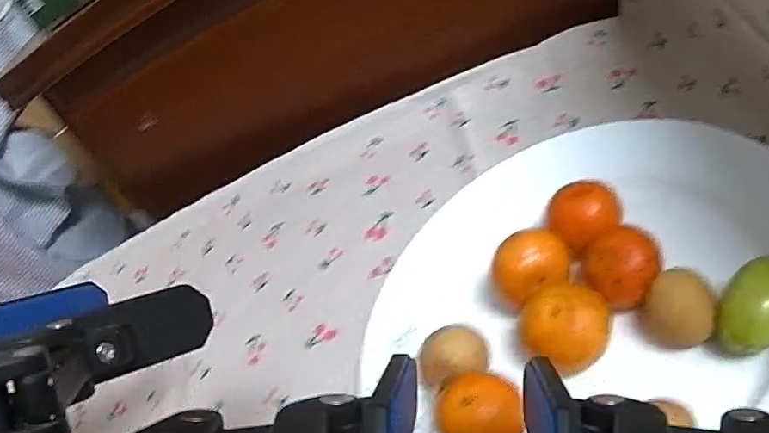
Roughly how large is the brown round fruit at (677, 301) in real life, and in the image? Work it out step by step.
Actual size: about 2.9 cm
Edge pixels: (677, 268), (677, 348)
Size in the image = 348 - 268 = 80 px
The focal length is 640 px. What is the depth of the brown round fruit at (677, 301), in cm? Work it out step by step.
Depth = focal length * actual size / size in the image = 640 * 2.9 / 80 = 23.2 cm
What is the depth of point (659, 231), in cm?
26.6
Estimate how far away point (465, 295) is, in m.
0.286
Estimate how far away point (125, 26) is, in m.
0.352
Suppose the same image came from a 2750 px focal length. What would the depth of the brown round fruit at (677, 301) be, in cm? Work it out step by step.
Depth = focal length * actual size / size in the image = 2750 * 2.9 / 80 = 99.7 cm
